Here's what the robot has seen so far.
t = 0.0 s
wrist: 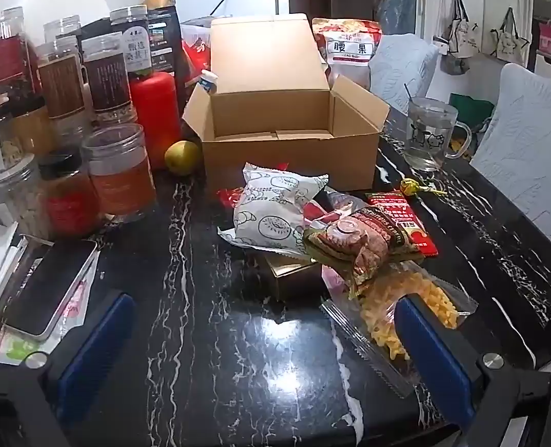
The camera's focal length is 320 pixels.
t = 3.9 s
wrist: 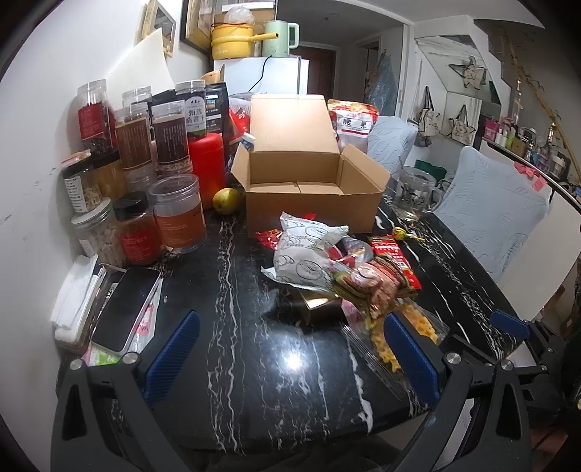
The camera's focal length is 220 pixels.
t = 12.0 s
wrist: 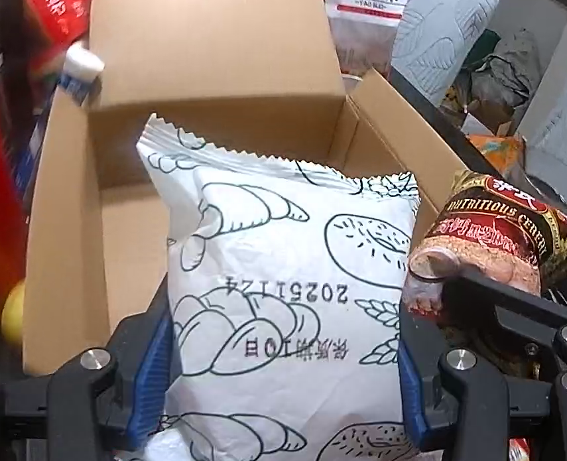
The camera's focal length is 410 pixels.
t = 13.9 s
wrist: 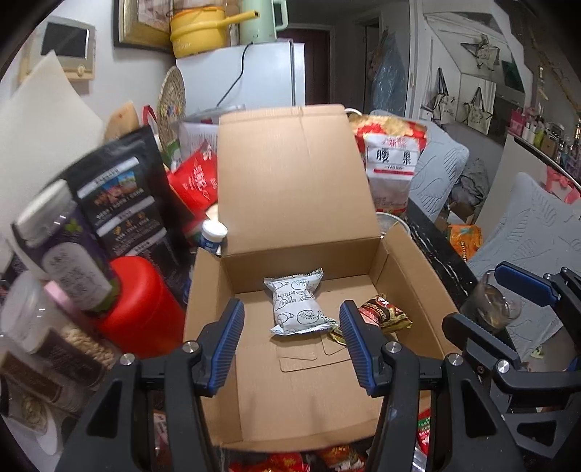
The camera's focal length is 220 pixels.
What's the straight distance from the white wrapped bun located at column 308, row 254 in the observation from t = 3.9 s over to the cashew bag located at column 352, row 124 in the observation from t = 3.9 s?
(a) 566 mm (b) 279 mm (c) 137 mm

(a)

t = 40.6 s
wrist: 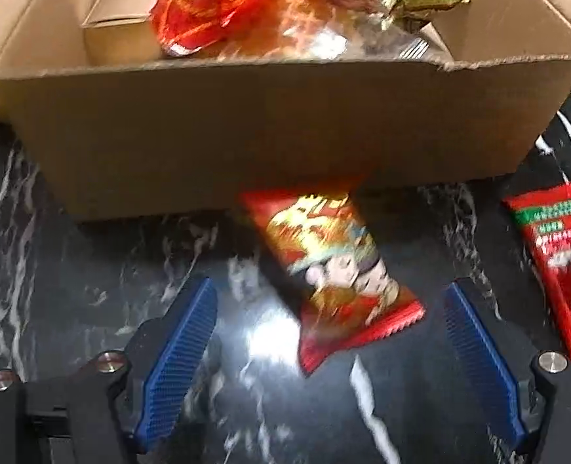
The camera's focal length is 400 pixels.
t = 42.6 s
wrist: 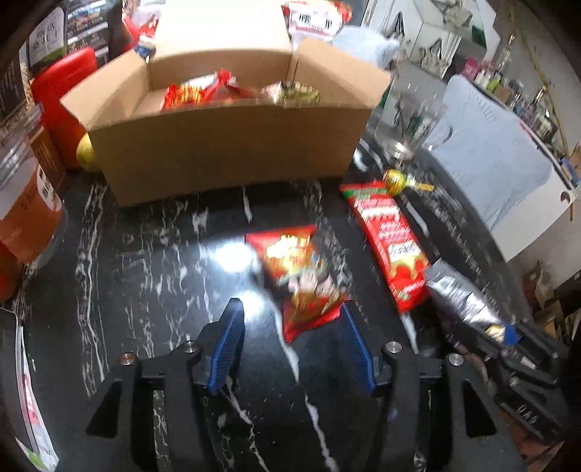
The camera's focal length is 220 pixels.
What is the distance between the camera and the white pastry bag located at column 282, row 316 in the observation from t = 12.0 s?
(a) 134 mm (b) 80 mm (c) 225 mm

(b)

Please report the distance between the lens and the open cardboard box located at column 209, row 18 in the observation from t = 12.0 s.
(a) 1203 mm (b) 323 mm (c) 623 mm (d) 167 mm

(b)

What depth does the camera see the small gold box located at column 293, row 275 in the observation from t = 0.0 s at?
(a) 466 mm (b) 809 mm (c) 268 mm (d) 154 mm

(c)

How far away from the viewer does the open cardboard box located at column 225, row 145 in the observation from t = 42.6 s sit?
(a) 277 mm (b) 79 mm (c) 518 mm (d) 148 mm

(d)

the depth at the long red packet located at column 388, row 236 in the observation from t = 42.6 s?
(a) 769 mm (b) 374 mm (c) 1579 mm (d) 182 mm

(d)

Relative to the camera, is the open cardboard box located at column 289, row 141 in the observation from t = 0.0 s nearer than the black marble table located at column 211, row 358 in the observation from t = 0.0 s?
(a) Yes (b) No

(b)

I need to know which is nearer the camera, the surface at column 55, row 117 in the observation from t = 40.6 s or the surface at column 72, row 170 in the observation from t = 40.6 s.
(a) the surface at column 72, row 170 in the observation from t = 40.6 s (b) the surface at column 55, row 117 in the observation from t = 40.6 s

(b)

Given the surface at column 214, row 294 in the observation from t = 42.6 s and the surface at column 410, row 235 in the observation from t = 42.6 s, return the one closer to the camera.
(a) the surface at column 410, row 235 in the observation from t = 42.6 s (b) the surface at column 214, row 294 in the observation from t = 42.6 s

(b)

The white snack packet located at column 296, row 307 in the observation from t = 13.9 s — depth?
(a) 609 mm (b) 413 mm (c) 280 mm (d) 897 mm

(c)

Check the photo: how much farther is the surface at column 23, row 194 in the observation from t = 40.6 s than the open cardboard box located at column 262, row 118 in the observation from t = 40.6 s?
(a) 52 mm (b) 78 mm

(a)

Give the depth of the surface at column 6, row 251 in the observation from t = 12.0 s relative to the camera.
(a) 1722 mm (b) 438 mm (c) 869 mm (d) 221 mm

(d)

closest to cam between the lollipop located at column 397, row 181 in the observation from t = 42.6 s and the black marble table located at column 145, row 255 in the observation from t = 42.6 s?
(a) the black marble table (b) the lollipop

(a)

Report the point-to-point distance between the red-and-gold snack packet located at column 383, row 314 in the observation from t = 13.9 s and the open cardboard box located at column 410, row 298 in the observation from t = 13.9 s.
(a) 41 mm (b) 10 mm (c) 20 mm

(a)

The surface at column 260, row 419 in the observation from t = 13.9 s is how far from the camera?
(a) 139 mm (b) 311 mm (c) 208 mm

(c)

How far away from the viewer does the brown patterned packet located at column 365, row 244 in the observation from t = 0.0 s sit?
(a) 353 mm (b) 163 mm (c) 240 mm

(c)

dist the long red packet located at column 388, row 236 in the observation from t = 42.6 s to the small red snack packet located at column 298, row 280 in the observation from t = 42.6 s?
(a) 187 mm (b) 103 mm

(b)

